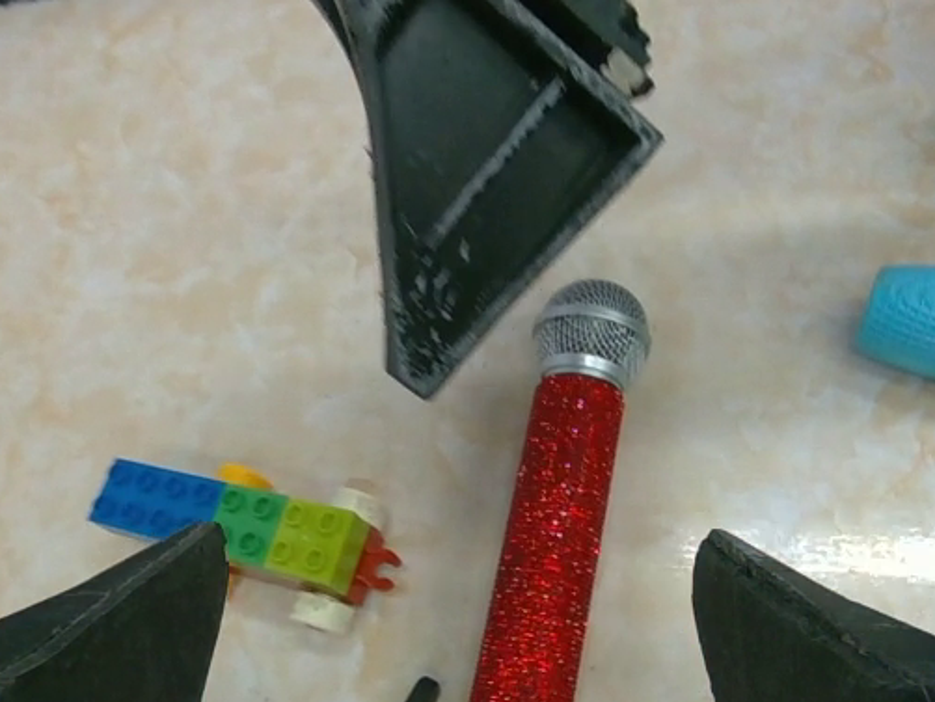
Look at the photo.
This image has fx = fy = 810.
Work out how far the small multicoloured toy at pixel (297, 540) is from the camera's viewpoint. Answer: About 0.332 m.
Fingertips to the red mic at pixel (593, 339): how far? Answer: About 0.206 m.
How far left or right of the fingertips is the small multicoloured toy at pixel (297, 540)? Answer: Roughly 0.064 m to the left for the small multicoloured toy at pixel (297, 540).
